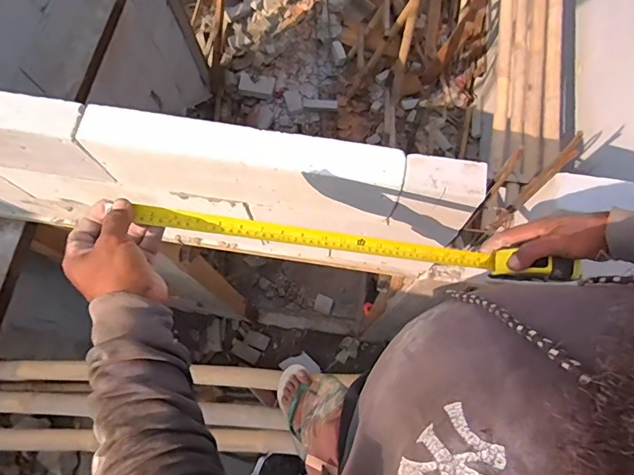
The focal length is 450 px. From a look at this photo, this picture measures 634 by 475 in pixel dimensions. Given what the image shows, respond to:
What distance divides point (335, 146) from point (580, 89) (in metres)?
1.845

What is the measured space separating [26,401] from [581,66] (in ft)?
8.749

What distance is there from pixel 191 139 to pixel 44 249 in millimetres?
1509

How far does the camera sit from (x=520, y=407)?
0.213 m

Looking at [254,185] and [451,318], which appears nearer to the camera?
[451,318]

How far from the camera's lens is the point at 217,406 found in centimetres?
141.1

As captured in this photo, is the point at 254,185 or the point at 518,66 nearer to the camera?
the point at 254,185

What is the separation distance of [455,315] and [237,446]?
1.227 meters

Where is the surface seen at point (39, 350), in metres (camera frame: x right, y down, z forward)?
(-1.399, 0.575, 2.366)

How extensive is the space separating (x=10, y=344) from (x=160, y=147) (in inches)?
78.56

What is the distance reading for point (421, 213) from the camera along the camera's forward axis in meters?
0.909

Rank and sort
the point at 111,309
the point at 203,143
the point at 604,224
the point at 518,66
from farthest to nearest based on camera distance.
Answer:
1. the point at 518,66
2. the point at 203,143
3. the point at 604,224
4. the point at 111,309

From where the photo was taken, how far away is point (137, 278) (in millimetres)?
452

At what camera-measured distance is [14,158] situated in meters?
1.000

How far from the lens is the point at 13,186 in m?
1.209

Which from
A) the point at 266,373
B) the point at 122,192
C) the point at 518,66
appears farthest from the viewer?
the point at 518,66

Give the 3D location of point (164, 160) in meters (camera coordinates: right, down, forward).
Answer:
(-0.289, -0.147, 0.875)

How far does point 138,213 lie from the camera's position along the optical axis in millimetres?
525

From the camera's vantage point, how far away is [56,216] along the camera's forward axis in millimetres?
1383

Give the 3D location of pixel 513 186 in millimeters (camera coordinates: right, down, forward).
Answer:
(757, -197, 1677)

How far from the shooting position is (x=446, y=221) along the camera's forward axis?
930 mm

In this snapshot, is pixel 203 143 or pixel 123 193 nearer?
pixel 203 143

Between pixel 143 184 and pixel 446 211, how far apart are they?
0.657m
